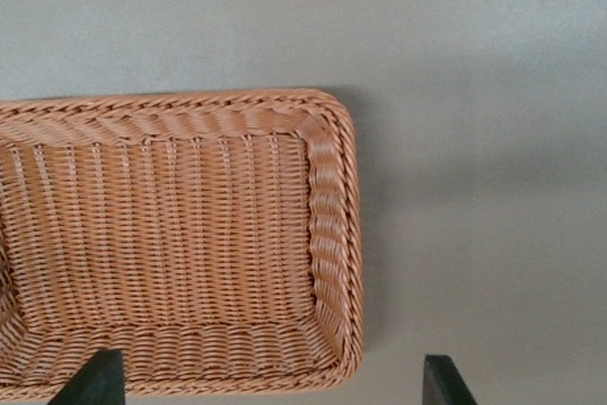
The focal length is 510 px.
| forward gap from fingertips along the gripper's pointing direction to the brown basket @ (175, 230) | 28.7 centimetres |
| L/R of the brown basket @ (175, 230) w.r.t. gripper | Left |
